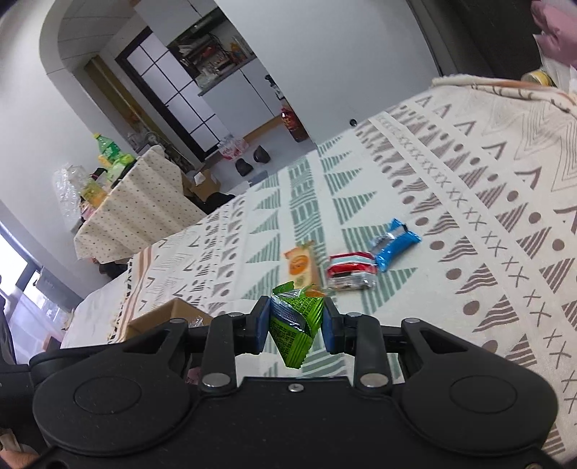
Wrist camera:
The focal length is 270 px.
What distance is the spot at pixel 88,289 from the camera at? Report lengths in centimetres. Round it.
Looks like 142 centimetres.
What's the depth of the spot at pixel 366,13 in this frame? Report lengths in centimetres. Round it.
It's about 104 centimetres away.
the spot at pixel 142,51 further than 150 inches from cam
nope
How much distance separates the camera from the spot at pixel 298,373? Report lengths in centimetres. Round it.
It's 27 centimetres away.
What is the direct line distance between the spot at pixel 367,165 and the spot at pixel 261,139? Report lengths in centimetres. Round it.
Approximately 230 centimetres.
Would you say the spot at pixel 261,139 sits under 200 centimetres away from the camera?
nope
